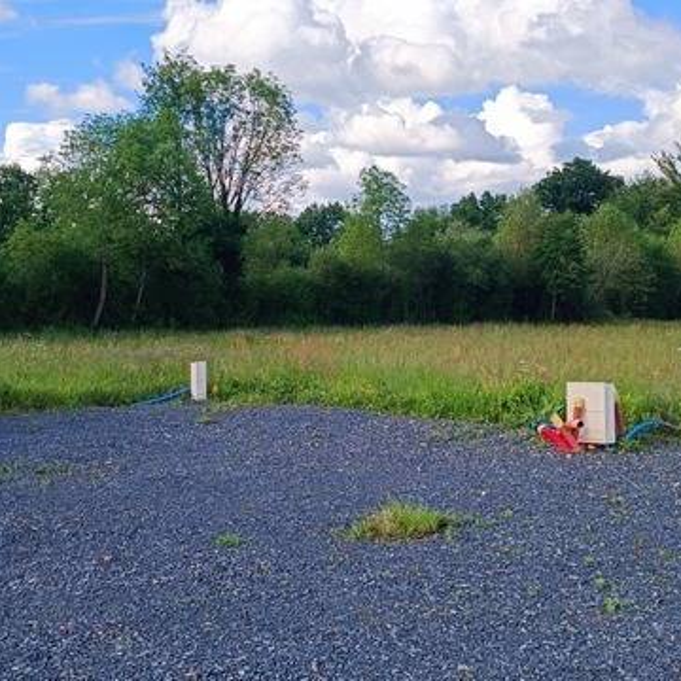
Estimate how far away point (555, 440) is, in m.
8.508
